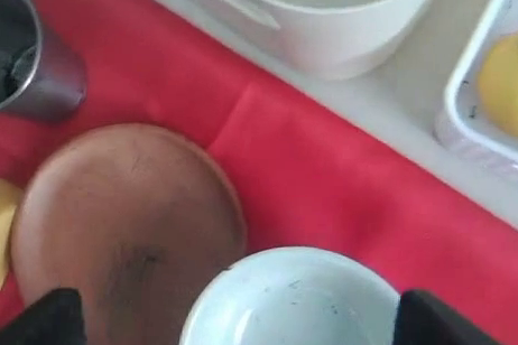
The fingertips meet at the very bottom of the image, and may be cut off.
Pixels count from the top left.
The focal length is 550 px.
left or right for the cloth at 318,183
right
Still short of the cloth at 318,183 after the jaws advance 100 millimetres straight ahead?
yes
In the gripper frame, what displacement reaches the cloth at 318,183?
right by 49 millimetres, then down by 46 millimetres, then forward by 206 millimetres
